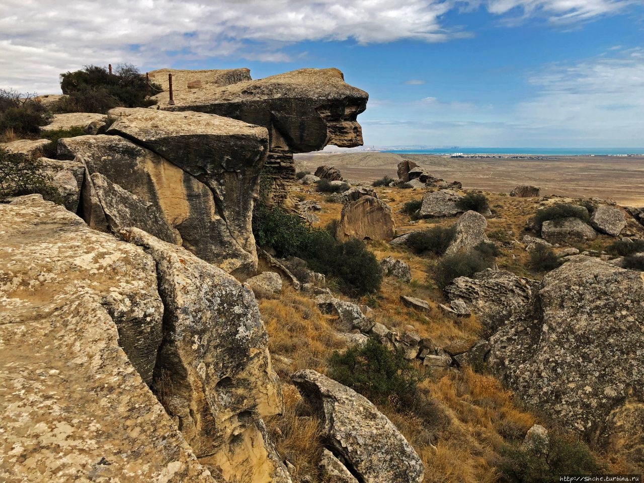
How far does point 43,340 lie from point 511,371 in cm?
899

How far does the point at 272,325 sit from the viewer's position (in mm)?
7984

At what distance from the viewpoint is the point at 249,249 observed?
434 inches

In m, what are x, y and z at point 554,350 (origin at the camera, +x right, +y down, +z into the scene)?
(5.07, 2.38, 7.95)

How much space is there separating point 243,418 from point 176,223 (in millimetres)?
6663

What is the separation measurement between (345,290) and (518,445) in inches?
315

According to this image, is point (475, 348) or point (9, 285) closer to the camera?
point (9, 285)

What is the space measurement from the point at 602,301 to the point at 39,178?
1092 cm

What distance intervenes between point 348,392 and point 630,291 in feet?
21.8

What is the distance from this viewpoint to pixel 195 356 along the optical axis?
327 centimetres

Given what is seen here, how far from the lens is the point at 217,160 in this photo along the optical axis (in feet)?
31.4

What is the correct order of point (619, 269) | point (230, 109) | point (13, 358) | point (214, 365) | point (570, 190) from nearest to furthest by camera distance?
point (13, 358)
point (214, 365)
point (619, 269)
point (230, 109)
point (570, 190)

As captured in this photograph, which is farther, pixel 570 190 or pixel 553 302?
pixel 570 190

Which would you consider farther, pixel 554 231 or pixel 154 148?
pixel 554 231

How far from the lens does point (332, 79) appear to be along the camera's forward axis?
14.1m

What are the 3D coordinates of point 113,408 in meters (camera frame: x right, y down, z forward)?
(-1.25, 1.00, 2.18)

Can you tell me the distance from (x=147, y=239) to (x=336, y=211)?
26.3 meters

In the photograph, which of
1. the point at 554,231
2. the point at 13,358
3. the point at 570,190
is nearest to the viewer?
the point at 13,358

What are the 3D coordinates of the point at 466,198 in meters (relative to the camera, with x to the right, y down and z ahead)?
(12.21, -3.63, 30.73)

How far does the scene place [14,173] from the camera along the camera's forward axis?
5707 mm

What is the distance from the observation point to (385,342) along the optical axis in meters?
9.33

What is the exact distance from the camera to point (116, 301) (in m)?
2.87

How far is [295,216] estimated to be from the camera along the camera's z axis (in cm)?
1552
